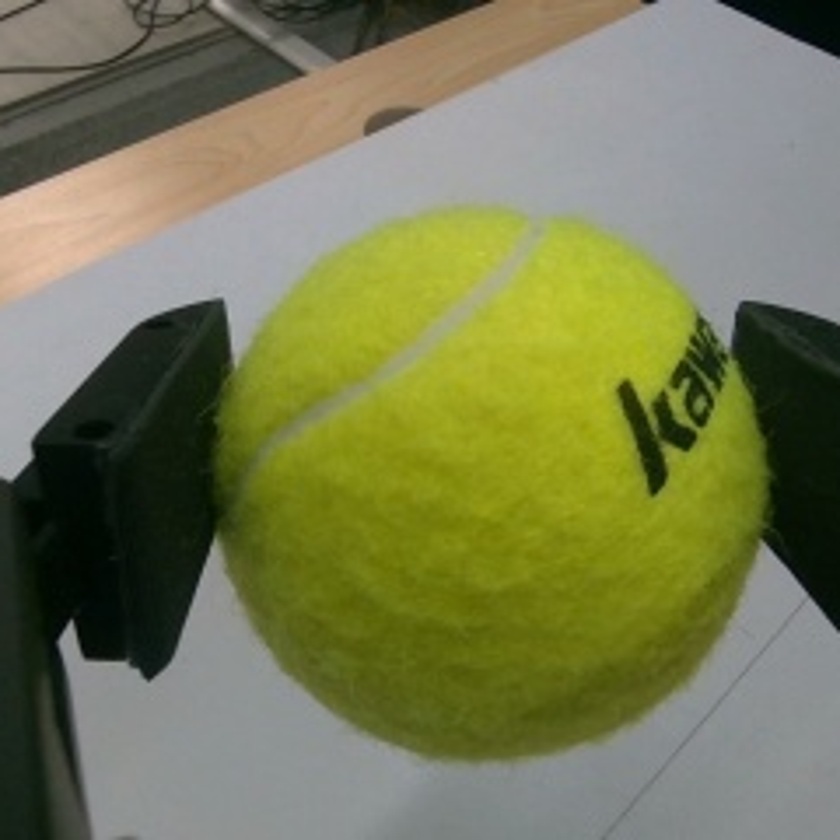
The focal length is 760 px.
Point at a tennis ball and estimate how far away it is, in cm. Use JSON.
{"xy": [491, 481], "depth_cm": 7.7}
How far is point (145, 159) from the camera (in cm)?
42.4
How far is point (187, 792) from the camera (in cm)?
20.8
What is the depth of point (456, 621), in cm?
8.0
